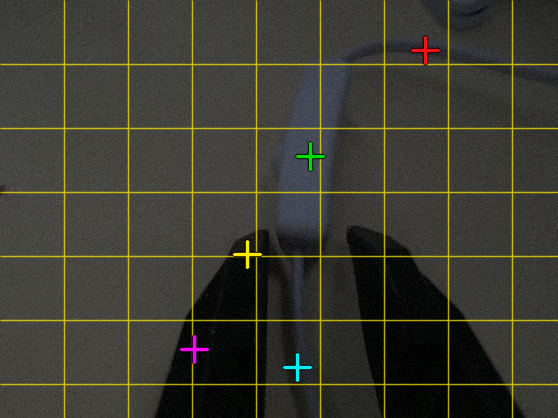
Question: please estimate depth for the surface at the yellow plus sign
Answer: 0.079 metres

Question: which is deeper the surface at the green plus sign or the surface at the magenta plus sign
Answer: the surface at the green plus sign

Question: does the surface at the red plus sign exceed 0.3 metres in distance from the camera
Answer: no

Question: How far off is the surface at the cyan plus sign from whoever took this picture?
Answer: 0.089 metres

